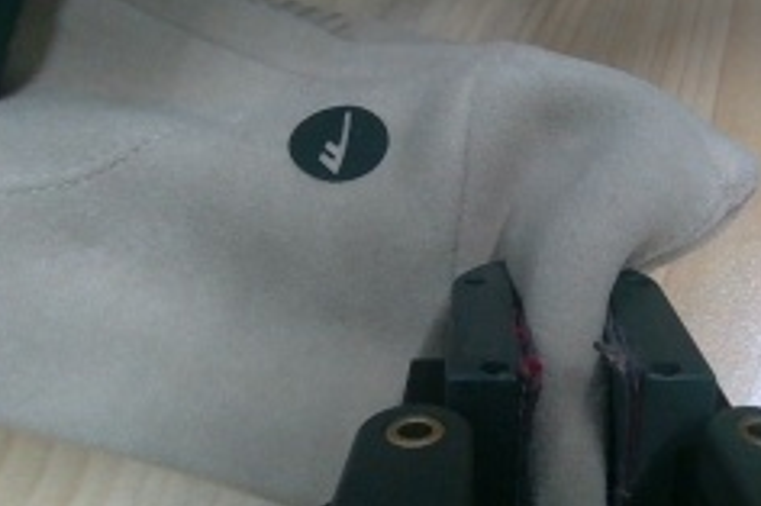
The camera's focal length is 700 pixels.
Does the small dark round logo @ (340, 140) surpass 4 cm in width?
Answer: Nope.
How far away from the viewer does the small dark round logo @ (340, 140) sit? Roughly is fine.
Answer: ~14 cm.
